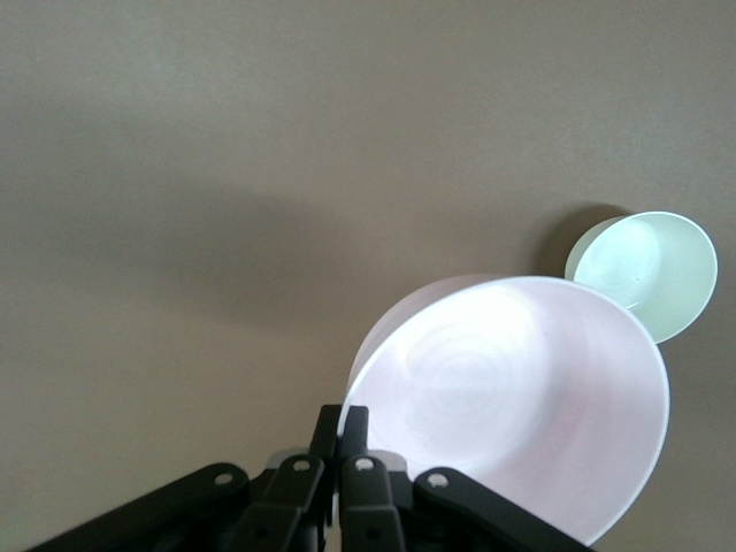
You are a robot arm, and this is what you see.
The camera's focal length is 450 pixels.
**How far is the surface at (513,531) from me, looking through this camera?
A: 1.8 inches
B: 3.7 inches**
B

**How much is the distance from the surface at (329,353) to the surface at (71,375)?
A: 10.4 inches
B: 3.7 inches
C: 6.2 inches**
A

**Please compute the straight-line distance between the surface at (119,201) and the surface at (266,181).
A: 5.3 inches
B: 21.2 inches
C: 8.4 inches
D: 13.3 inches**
A

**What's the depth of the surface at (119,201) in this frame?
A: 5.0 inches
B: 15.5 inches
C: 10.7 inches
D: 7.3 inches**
B

